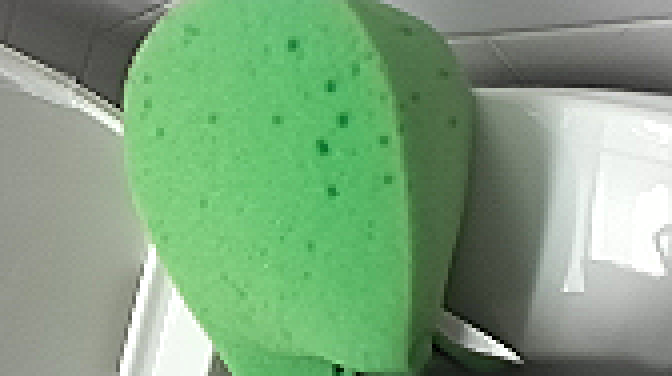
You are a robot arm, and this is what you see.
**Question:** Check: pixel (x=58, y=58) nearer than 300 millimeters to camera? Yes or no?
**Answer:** no

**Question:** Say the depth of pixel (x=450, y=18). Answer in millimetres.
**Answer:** 150 millimeters

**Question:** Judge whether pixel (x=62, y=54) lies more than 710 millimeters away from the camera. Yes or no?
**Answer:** no

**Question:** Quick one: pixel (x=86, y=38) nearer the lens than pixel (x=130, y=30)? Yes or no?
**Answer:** no

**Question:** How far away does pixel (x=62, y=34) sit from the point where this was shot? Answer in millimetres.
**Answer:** 442 millimeters

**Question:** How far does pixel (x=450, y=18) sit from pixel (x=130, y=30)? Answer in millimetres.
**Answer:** 340 millimeters

